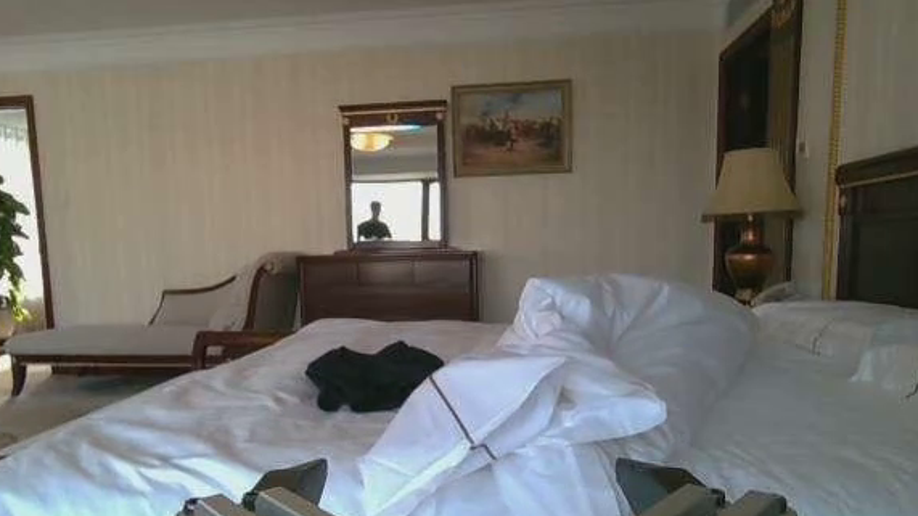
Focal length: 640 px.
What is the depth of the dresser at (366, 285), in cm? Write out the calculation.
Physical size ≈ 110.1 cm
Edge pixels: (301, 287), (478, 284)
Apparent size = √((478 - 301)² + (287 - 284)²) = 177 px
Depth = focal length × physical size / apparent size = 640 × 110.1 / 177 = 398.1 cm
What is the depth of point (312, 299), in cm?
397.0
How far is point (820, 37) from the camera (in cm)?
269.5
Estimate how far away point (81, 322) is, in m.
4.67
